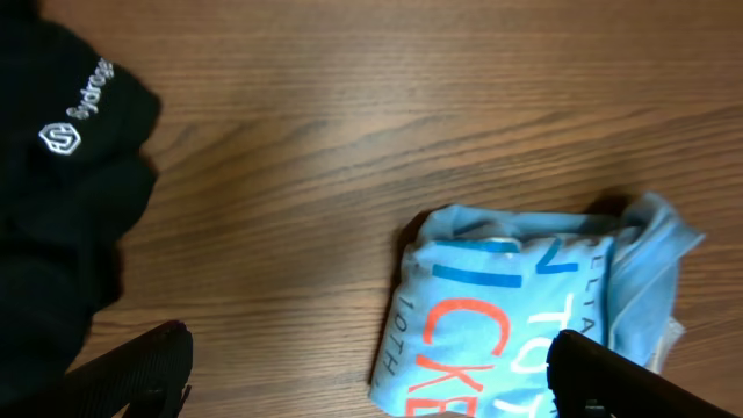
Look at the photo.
The approach-axis offset between the TCP and the gathered blue cloth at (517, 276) is 11.7 cm.
To face the small white logo at (60, 135) head-on, the arm should shift in its camera frame up.
The fingertips would draw even with the small white logo at (60, 135) after a forward move of 12.3 cm.
